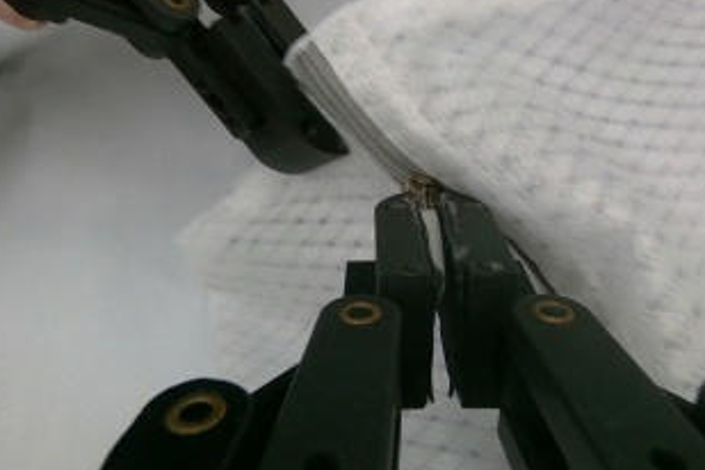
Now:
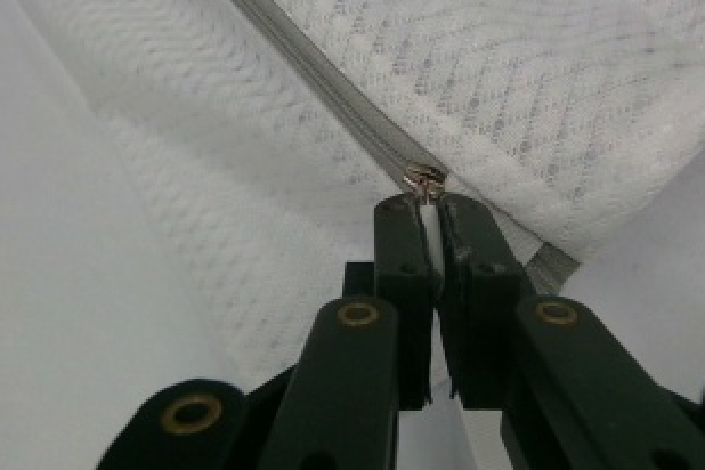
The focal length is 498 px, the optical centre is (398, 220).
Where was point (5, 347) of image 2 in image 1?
out of view
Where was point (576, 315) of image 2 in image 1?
on the gripper
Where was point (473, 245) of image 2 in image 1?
on the gripper
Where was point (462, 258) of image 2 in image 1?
on the gripper
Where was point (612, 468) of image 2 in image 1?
on the gripper
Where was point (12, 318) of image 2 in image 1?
out of view
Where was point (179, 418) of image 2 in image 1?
on the gripper
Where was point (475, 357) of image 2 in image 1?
on the gripper
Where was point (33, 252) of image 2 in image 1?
out of view
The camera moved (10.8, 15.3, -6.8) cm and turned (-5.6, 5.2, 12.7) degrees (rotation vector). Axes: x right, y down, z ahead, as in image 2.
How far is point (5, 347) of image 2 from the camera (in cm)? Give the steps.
In image 1: out of view, so can't triangulate
Depth ≈ 15.9 cm
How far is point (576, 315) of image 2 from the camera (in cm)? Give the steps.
In image 1: it moves with the camera, so can't triangulate
Depth ≈ 7.0 cm
